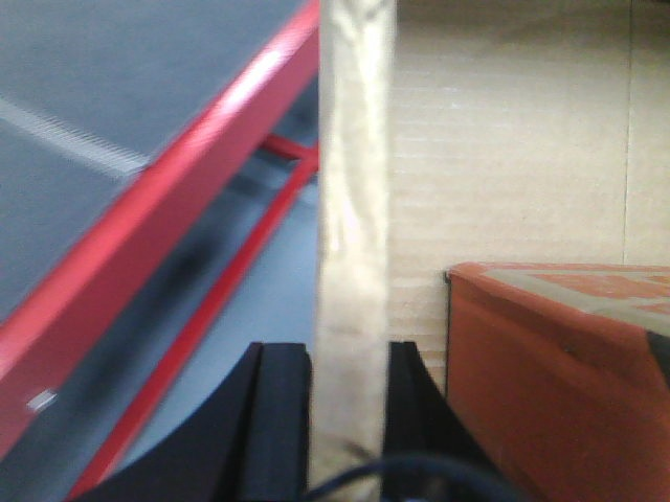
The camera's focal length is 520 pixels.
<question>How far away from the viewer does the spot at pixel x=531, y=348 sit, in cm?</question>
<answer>18.1 cm.</answer>
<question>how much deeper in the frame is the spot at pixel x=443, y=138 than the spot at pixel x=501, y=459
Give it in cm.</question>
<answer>4.9 cm.</answer>
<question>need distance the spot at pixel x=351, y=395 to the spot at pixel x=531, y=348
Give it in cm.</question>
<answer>12.2 cm.</answer>
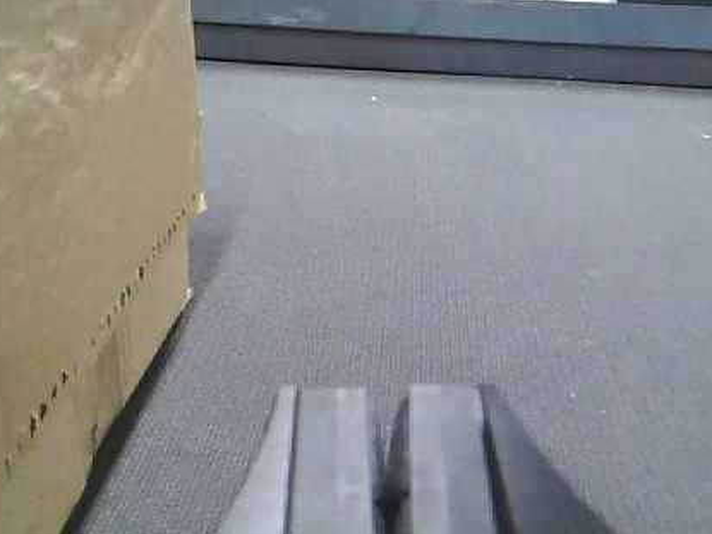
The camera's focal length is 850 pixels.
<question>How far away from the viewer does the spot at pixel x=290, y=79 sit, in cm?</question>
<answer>90.7 cm.</answer>
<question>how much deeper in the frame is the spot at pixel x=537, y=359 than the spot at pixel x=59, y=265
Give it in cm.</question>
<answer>16.1 cm.</answer>
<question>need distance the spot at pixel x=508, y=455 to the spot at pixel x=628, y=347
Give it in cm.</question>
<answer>35.8 cm.</answer>
